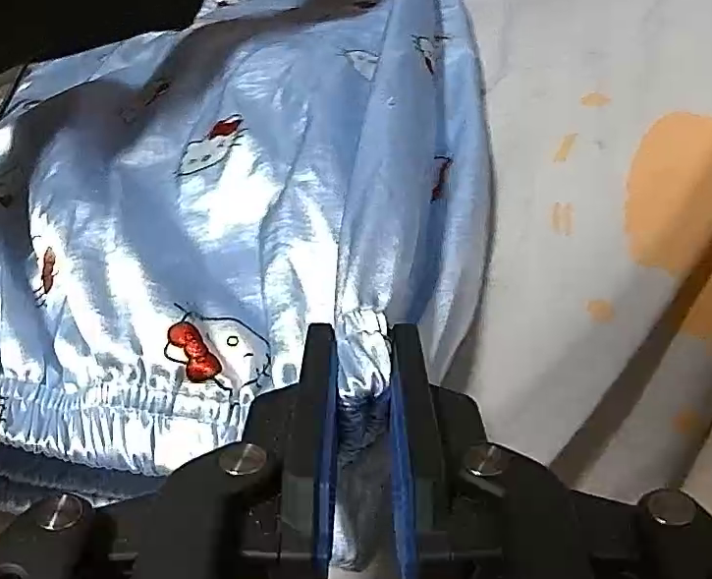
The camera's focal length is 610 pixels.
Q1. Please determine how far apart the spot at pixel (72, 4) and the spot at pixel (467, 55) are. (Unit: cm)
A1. 17.1

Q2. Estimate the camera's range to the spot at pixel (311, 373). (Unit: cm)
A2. 10.4

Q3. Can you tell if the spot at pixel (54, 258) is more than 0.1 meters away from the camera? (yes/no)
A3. yes

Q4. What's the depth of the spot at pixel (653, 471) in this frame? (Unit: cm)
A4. 12.8

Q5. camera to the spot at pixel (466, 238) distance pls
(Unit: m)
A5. 0.172

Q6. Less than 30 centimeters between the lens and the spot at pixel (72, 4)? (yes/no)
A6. yes

